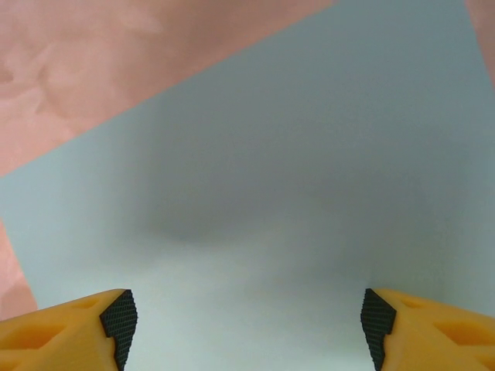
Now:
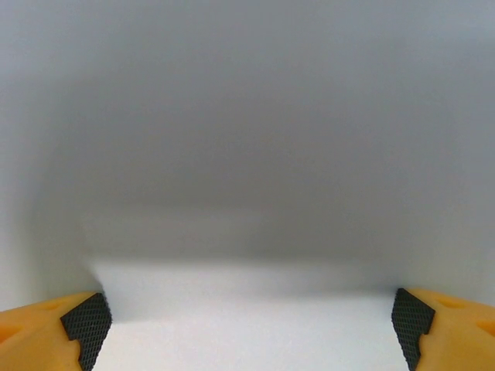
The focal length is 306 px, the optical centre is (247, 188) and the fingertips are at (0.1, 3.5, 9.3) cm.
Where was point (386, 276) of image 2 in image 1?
[359, 277]
